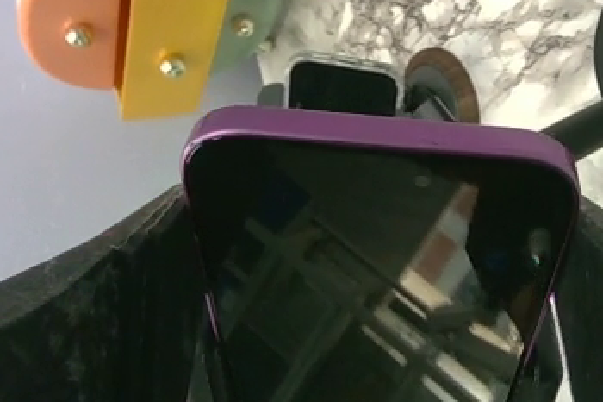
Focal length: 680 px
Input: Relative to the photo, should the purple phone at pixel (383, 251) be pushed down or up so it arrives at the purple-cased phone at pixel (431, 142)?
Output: up
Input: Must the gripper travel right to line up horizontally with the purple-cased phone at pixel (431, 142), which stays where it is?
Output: yep
